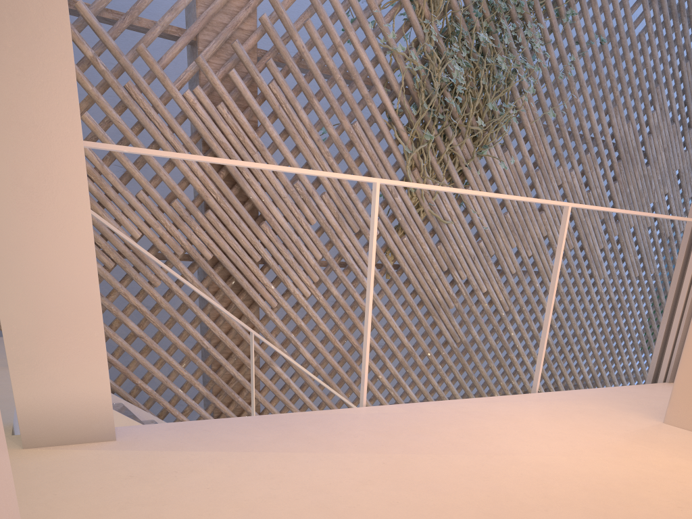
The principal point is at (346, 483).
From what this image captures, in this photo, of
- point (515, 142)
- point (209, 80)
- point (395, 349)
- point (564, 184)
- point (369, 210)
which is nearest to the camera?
point (209, 80)

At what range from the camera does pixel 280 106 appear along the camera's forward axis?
2.28 meters

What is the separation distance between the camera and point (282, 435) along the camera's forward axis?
1092 mm

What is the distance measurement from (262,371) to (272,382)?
3.0 inches

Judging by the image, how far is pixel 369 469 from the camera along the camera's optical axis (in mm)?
941

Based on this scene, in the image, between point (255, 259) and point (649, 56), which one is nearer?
point (255, 259)

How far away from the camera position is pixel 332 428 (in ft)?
3.79

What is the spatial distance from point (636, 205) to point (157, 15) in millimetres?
3193

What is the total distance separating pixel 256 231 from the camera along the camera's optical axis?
7.87 feet

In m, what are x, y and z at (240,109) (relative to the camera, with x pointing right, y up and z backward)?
(-0.43, 1.53, -2.28)

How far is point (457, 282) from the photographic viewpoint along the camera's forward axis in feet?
10.2

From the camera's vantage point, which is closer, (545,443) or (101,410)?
(101,410)

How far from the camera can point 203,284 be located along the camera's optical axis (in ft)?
7.90

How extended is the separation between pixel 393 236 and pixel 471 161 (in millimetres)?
585

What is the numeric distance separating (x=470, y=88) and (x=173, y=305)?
219 cm

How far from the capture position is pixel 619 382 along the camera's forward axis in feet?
14.7

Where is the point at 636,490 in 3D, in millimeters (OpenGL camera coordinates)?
(475, -13, -909)

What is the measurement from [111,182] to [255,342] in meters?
0.82

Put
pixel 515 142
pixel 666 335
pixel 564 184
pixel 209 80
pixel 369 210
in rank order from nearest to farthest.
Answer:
pixel 666 335
pixel 209 80
pixel 564 184
pixel 369 210
pixel 515 142

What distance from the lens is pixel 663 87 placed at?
11.5 ft

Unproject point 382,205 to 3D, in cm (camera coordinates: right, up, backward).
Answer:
(18, 138, -276)

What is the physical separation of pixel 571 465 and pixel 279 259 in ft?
6.28

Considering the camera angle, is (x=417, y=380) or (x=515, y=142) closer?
(x=417, y=380)
